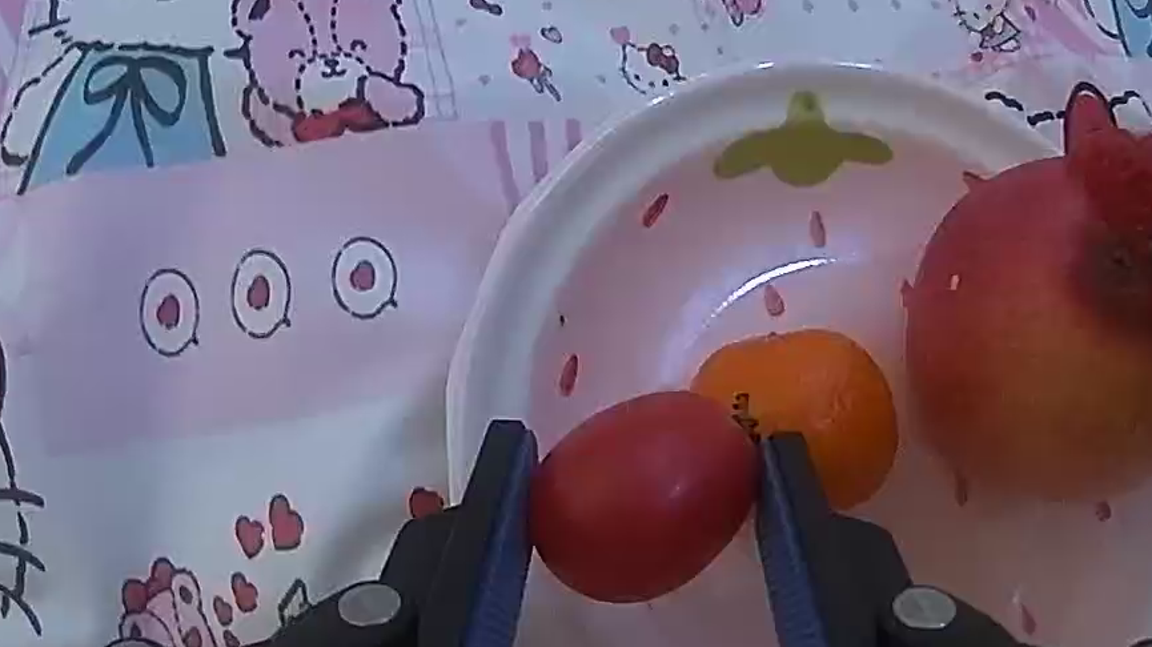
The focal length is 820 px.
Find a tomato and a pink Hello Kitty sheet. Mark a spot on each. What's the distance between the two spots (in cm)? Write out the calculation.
Tomato: at (654, 481), depth: about 10.6 cm
Pink Hello Kitty sheet: at (115, 84), depth: about 16.0 cm
Offset across the image: about 14.2 cm
Depth offset = 16.0 - 10.6 = 5.4 cm
Distance = sqrt(offset across the image^2 + depth offset^2) = sqrt(14.2^2 + 5.4^2) = 15.2 cm
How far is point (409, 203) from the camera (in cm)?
17.5
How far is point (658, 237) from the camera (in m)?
0.191
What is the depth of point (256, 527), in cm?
14.8
